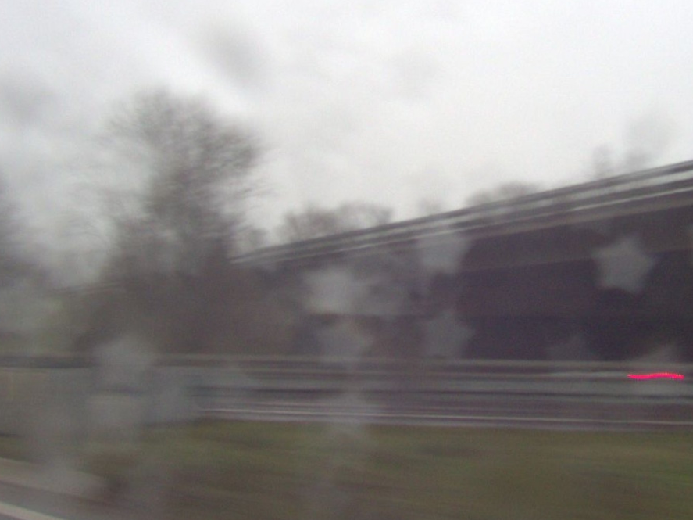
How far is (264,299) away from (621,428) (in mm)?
39424

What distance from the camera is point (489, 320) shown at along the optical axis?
44.0 meters

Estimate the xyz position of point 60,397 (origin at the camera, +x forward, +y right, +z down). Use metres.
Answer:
(9.53, -3.43, 1.63)

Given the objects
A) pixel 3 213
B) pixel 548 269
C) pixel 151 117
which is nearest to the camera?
pixel 151 117

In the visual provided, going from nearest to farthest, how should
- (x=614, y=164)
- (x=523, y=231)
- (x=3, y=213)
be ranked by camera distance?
(x=614, y=164), (x=523, y=231), (x=3, y=213)

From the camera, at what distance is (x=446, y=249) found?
39482mm

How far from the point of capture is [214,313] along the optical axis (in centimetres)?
4634

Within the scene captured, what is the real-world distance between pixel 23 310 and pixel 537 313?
43313mm

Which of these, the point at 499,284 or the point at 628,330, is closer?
the point at 628,330

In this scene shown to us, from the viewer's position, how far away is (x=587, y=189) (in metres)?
31.3

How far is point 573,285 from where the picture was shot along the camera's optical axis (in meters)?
45.7

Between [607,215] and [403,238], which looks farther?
[403,238]

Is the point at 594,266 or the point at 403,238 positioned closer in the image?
the point at 403,238

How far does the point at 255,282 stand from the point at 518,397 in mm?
39238

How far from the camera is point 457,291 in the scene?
1834 inches

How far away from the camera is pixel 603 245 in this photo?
31.1 metres

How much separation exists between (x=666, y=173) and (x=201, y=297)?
29538mm

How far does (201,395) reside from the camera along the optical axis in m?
12.3

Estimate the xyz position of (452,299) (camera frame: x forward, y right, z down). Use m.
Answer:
(46.57, 6.43, 2.31)

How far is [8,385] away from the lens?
9617 millimetres

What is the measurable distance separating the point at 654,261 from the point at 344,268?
1785 cm

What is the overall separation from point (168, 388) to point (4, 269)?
49579 millimetres

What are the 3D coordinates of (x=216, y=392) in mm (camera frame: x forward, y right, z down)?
(11522, -1908, 1915)
